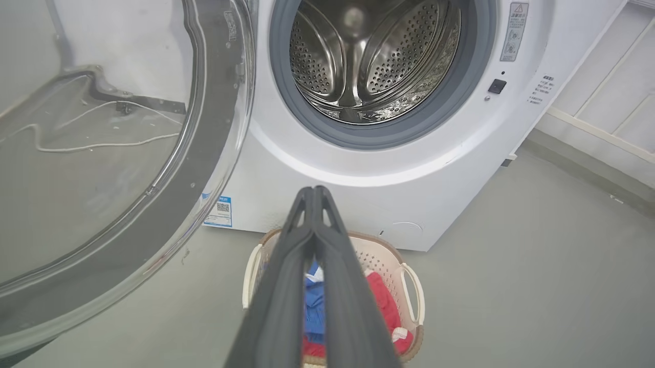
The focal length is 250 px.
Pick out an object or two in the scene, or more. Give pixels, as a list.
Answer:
- door (205,153)

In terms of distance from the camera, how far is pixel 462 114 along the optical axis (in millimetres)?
447

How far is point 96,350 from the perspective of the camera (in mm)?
414

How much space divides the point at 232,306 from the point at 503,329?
2.111ft

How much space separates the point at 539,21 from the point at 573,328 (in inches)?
30.70

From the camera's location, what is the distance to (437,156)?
50.0 cm

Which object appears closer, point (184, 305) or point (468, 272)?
point (184, 305)

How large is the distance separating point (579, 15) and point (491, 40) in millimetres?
114

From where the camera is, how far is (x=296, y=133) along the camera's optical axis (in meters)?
0.470

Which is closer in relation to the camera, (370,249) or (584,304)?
(370,249)

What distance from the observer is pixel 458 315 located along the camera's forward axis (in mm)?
603

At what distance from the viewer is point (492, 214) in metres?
0.930

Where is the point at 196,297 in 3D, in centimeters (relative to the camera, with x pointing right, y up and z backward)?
(-26.7, -25.4, -51.7)

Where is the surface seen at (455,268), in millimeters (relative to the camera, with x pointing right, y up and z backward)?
(373, -266, -712)

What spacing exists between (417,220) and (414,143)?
0.694 ft

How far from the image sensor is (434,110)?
44.9cm

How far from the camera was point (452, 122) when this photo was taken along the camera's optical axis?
45.8 centimetres

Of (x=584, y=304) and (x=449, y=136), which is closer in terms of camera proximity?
(x=449, y=136)
